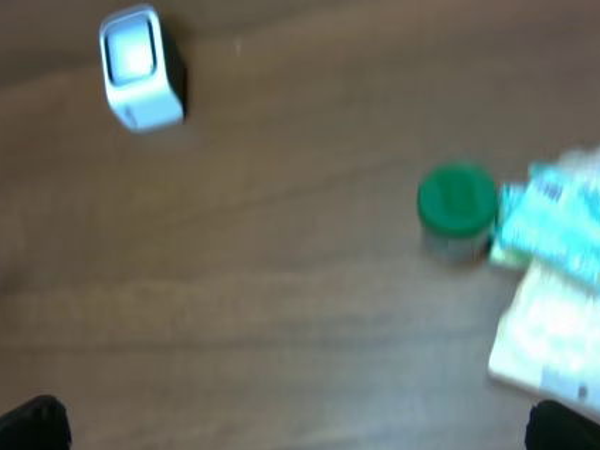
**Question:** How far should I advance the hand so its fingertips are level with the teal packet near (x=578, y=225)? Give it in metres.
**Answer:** Approx. 0.276 metres.

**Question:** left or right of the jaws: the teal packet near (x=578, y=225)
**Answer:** Right, that's it.

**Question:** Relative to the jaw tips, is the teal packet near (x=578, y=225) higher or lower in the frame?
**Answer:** In the frame, the teal packet near (x=578, y=225) appears higher than the jaw tips.

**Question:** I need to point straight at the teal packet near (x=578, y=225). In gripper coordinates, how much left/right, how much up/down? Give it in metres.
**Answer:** It's 0.216 metres to the right and 0.061 metres down.

